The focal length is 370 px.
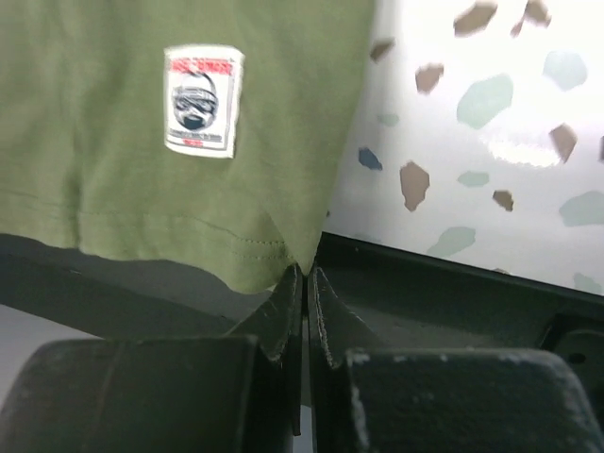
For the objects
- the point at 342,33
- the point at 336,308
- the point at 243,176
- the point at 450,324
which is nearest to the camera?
the point at 336,308

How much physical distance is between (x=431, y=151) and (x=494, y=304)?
0.07m

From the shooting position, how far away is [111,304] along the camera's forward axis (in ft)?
0.76

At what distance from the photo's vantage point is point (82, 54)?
0.15 metres

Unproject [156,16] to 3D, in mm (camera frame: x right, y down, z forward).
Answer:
(-62, -87, 148)

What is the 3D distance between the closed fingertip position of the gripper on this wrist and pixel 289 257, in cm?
1.3

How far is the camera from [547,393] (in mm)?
31

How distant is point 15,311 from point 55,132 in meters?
0.17

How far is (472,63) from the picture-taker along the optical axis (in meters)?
0.13

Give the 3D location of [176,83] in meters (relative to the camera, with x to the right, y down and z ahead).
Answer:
(-0.055, -0.061, 0.151)

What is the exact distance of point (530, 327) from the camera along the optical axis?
0.17 metres

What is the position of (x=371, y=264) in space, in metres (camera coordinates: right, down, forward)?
(0.029, 0.015, 0.174)

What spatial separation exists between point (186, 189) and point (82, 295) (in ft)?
0.41

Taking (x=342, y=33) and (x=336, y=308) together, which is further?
(x=342, y=33)

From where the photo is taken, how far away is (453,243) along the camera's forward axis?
0.16 meters

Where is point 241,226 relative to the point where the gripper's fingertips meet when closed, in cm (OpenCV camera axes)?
(-2.8, -2.0, 0.9)

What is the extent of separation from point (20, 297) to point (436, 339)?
0.27 metres

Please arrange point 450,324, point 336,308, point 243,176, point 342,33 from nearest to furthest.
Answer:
point 336,308, point 342,33, point 243,176, point 450,324

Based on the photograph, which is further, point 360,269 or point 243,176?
point 360,269

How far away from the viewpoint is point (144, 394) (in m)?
0.03

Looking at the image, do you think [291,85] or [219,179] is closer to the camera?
[291,85]

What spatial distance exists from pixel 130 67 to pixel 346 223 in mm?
116

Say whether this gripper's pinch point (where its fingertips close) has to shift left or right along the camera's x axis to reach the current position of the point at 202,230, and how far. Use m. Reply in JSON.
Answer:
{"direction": "left", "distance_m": 0.048}

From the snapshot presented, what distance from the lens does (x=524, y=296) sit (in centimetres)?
16.1

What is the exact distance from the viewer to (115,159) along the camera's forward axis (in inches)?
6.65

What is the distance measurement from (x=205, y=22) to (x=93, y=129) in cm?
7.2

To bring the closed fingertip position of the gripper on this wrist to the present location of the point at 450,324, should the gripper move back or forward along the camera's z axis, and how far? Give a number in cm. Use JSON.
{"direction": "forward", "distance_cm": 2.5}
